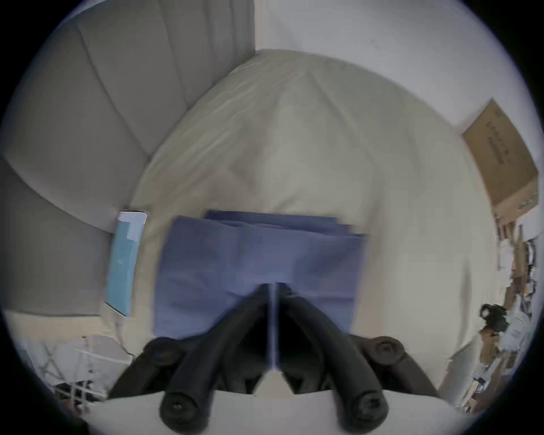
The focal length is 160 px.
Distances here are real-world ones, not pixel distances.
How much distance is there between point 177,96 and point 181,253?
348 millimetres

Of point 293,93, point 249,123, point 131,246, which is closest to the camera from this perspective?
point 131,246

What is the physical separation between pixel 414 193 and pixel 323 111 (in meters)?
0.27

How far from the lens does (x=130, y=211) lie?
0.21 meters

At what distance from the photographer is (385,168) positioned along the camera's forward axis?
0.856 feet

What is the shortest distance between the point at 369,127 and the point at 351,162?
0.493ft

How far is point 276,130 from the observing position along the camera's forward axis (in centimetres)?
27.2

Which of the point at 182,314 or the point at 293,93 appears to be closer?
the point at 182,314

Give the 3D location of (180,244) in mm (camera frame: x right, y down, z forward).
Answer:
(-128, 37, 199)

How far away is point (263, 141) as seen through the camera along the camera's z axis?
0.26 m

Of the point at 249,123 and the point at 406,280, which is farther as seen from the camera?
the point at 249,123

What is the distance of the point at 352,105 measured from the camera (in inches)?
12.89

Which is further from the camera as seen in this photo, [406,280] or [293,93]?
[293,93]

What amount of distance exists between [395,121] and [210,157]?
1.689 feet

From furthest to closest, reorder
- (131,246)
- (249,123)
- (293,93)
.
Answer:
(293,93) → (249,123) → (131,246)

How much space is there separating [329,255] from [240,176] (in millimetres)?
168

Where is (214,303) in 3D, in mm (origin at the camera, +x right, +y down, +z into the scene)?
(-72, 106, 174)

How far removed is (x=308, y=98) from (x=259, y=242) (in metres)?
0.36

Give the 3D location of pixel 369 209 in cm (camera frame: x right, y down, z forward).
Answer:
(15.8, -1.5, 23.0)

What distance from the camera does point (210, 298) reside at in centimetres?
17.7

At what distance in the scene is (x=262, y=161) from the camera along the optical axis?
0.25 m

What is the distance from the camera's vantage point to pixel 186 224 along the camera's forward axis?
208mm

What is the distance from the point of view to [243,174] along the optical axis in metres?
0.24
